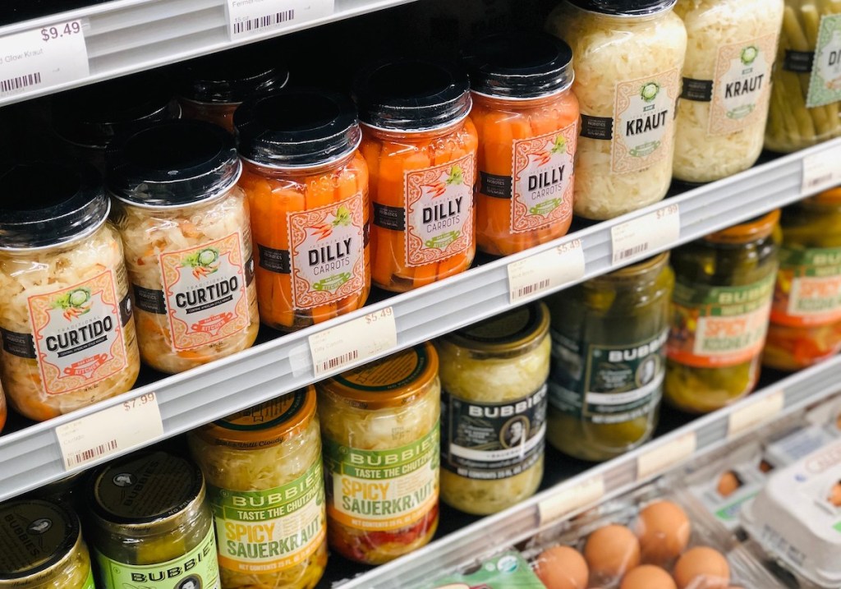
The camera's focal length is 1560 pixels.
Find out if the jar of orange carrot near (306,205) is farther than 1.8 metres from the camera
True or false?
false

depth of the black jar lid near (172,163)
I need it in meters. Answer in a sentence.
The black jar lid near (172,163) lies at roughly 0.937 metres from the camera.

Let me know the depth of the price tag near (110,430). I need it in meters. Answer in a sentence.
Measured from the camera, the price tag near (110,430) is 0.959 metres away.

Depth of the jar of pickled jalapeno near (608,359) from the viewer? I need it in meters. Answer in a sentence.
The camera sees the jar of pickled jalapeno near (608,359) at a depth of 1.245 metres.

